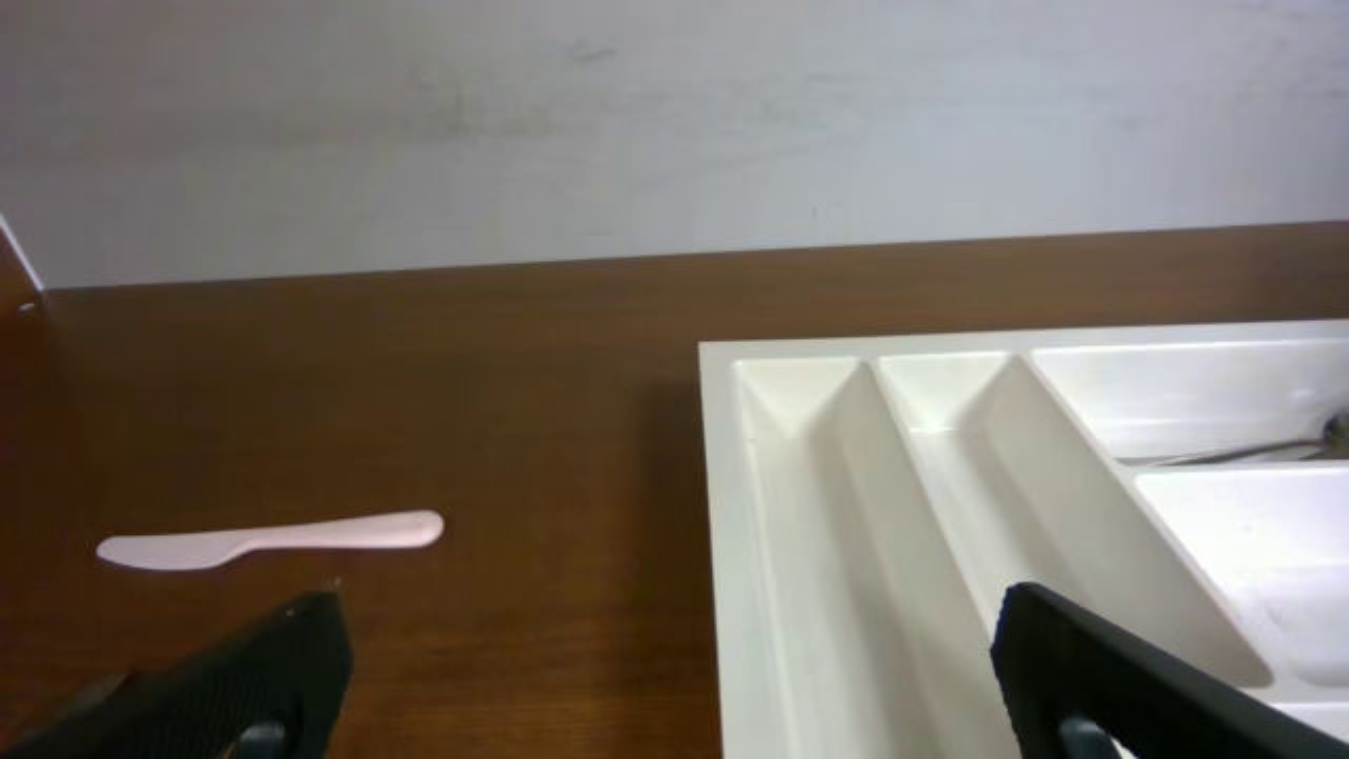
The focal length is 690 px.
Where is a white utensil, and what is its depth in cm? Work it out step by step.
Location: (409, 528)
Opposite edges: (102, 557), (440, 528)
Size in pixels = sqrt((440 - 102)^2 + (557 - 528)^2) = 339 px
Physical size: about 17.0 cm
Distance from the camera = focal length * physical size / size in pixels = 690 * 17.0 / 339 = 34.6 cm
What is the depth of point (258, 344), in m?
0.51
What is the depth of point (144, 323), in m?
0.55
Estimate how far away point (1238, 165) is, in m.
0.60
